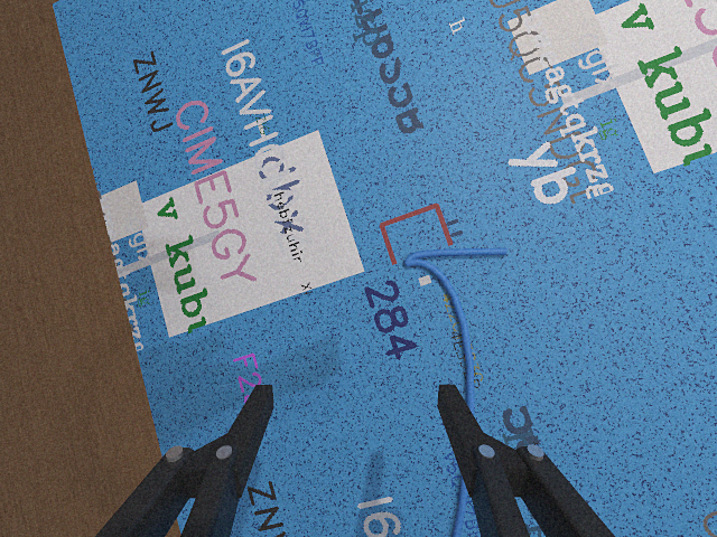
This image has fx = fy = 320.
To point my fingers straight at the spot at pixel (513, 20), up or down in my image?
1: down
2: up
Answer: 2
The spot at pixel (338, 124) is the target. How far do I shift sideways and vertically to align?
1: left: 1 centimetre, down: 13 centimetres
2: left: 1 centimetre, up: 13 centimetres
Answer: 2
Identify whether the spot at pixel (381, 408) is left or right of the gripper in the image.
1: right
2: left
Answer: 1
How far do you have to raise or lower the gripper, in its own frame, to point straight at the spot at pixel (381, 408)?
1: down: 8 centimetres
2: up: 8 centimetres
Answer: 1
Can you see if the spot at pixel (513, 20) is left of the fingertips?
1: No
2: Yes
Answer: 1
